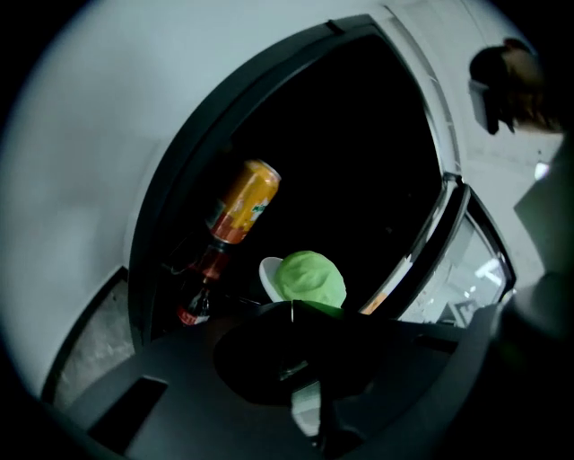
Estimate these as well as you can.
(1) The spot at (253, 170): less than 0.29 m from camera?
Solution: Yes
